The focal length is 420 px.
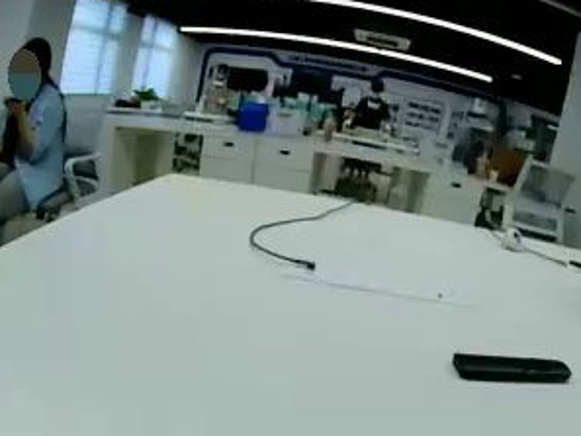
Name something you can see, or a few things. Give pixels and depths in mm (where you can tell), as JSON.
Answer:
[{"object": "big white table", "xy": [184, 378], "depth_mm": 345}, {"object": "black cable", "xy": [255, 233]}, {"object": "black remote control", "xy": [511, 368], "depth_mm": 387}]

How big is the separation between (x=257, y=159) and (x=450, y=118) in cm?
270.9

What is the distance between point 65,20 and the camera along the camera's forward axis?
3415 millimetres

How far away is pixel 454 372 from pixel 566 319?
12.41 inches

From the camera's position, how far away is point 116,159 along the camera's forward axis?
2874 millimetres

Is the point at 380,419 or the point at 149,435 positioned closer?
the point at 149,435

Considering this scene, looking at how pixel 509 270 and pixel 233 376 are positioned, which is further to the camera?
pixel 509 270

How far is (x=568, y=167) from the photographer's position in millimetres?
2836

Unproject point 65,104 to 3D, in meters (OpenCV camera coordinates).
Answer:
(-1.171, -0.583, 1.835)

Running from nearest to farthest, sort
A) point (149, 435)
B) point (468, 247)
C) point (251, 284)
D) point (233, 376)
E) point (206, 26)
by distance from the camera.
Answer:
1. point (149, 435)
2. point (233, 376)
3. point (251, 284)
4. point (468, 247)
5. point (206, 26)

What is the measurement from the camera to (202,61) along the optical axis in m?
5.119

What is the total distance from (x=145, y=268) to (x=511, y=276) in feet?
2.178

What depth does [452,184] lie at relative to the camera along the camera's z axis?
2.602m

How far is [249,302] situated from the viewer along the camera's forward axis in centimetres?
50.6

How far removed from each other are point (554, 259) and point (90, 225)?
3.490 ft

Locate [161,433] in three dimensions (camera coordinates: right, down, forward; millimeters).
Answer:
(-106, 157, 274)

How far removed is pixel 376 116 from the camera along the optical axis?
417.2cm

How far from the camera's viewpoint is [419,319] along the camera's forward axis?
1.681ft
